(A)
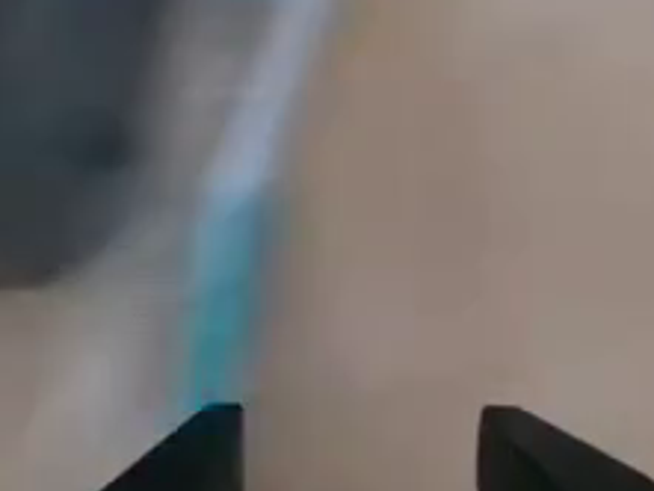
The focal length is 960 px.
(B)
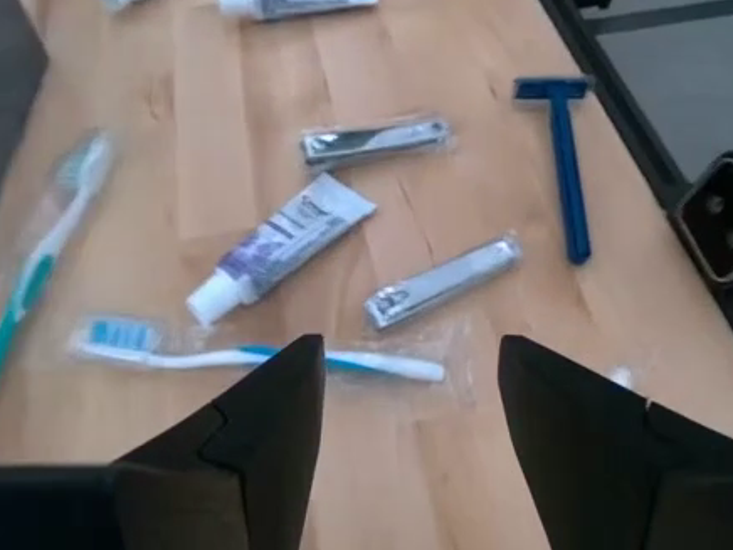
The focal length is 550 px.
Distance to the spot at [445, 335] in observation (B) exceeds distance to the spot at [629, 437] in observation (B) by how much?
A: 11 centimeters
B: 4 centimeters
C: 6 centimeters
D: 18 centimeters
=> D
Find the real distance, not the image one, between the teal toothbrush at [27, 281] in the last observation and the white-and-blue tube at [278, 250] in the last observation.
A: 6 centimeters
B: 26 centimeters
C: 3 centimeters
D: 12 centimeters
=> D
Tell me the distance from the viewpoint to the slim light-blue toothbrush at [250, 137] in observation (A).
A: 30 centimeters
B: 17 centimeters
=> B
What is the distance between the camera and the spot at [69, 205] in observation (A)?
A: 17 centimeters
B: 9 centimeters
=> A
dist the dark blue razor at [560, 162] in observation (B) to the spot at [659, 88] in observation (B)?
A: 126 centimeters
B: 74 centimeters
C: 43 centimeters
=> A
